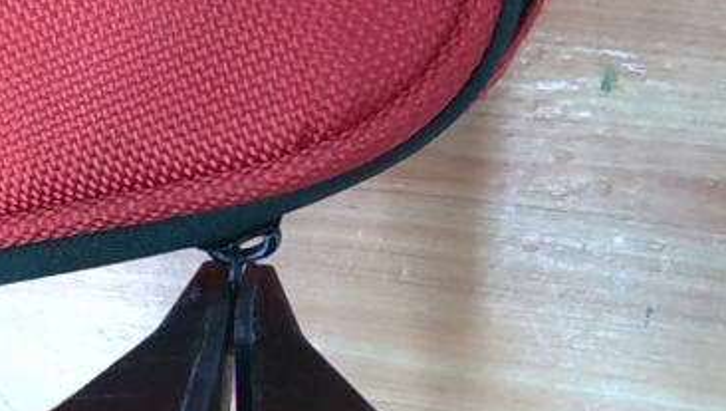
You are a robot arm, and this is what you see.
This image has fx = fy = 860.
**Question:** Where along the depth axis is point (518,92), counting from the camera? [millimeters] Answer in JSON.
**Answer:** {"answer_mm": 201}

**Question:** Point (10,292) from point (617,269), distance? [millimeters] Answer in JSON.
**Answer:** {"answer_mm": 155}

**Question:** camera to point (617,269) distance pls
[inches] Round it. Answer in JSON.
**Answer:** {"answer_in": 8}

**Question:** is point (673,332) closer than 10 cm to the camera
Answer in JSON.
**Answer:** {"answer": false}

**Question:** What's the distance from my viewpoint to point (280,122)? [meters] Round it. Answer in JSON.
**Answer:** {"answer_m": 0.11}

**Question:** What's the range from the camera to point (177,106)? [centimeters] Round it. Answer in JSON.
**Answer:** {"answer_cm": 11}

